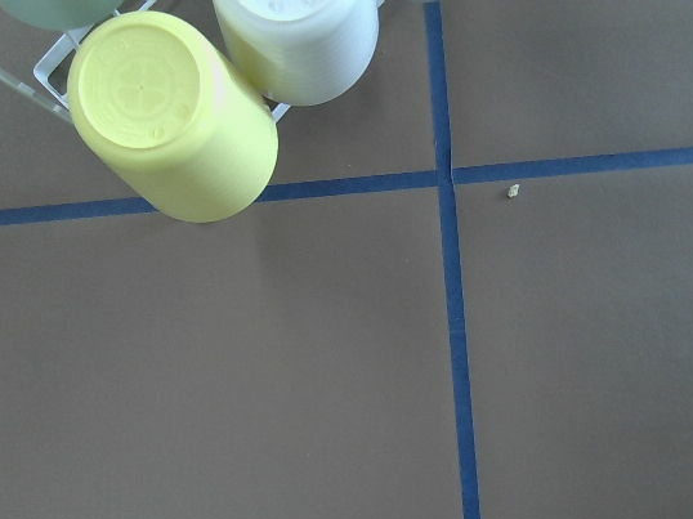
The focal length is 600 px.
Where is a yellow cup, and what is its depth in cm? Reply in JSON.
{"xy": [162, 106], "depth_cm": 20.9}
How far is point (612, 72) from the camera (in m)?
0.353
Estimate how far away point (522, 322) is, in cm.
35.7
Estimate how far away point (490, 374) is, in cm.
35.9
